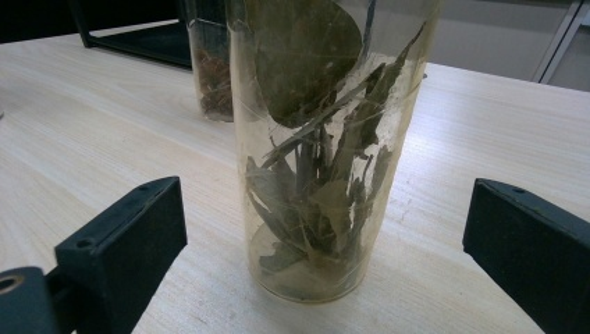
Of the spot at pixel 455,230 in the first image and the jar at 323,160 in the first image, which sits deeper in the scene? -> The spot at pixel 455,230 in the first image
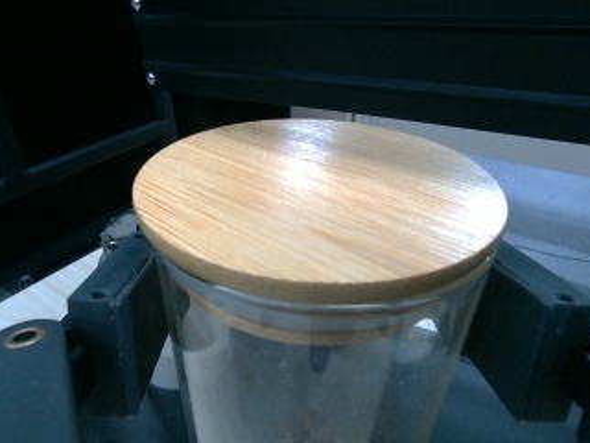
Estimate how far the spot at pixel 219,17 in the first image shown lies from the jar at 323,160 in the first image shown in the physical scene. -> Around 19.2 centimetres
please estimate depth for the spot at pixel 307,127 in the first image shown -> Around 9.2 centimetres
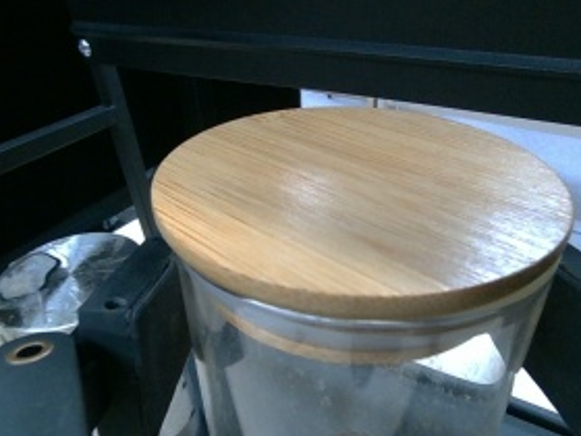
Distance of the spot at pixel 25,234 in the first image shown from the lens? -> Around 16.4 centimetres
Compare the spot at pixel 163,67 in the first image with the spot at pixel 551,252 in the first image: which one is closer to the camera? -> The spot at pixel 551,252 in the first image
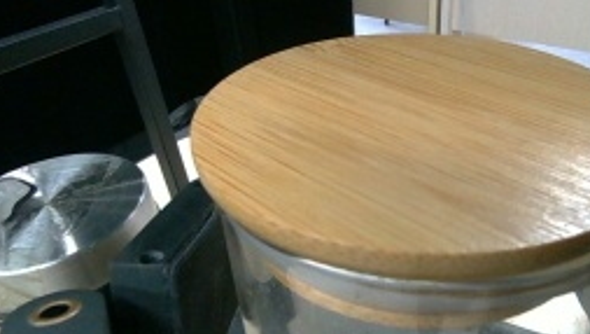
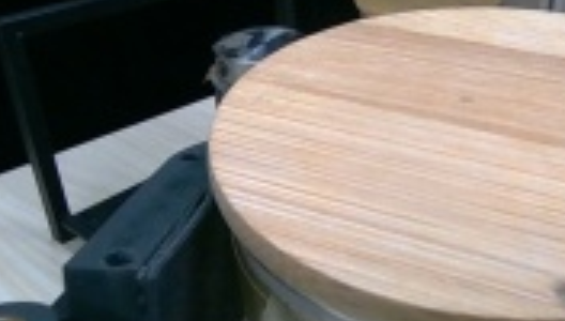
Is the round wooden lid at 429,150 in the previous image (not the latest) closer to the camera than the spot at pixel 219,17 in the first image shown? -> Yes
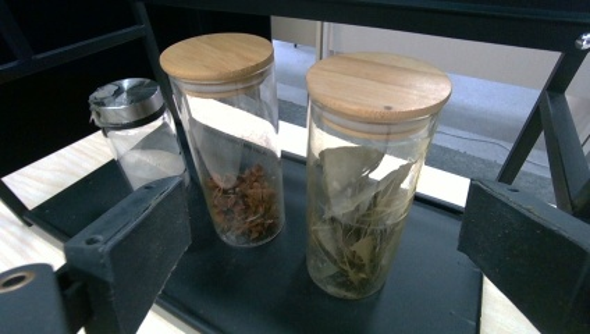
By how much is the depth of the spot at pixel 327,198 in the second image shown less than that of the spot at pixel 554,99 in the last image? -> 11.4 centimetres
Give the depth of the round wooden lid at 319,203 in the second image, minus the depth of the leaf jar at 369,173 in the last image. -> -7.5 centimetres
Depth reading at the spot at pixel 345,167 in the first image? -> Around 10.0 centimetres
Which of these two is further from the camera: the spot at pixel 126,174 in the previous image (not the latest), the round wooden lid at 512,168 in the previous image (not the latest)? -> The spot at pixel 126,174 in the previous image (not the latest)
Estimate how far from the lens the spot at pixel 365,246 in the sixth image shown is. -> Around 18.2 centimetres
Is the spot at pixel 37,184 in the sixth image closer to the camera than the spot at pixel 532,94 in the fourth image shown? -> No
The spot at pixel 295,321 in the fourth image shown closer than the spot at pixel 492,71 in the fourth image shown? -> Yes
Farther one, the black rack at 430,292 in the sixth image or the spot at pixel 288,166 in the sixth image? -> The spot at pixel 288,166 in the sixth image
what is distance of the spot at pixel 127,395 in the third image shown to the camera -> Around 7.1 centimetres
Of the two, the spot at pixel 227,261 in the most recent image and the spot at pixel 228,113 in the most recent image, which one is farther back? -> The spot at pixel 227,261 in the most recent image
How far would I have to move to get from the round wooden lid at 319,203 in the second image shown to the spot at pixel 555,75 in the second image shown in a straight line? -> Around 16.4 centimetres
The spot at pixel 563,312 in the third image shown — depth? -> Around 7.7 centimetres
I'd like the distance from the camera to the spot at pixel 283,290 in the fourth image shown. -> Around 6.3 centimetres
